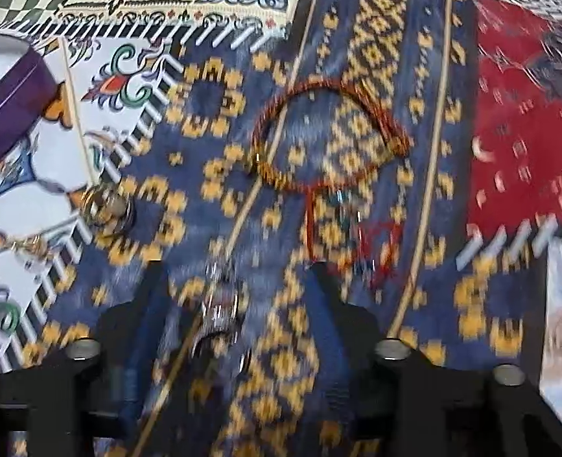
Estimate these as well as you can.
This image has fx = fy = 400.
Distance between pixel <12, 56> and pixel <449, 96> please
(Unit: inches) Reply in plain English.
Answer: Pixel <12, 56> and pixel <449, 96> sit about 9.5 in from each other.
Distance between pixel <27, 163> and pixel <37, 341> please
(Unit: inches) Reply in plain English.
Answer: Pixel <27, 163> and pixel <37, 341> sit about 3.8 in from each other.
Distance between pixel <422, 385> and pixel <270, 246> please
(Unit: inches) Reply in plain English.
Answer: Pixel <422, 385> and pixel <270, 246> sit about 3.7 in from each other.
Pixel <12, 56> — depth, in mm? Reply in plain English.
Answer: Pixel <12, 56> has a depth from the camera of 179 mm.
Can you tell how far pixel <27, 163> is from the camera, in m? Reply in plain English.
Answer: From the lens, pixel <27, 163> is about 0.175 m away.
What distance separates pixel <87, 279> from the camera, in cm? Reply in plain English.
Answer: The range from the camera to pixel <87, 279> is 15.0 cm.
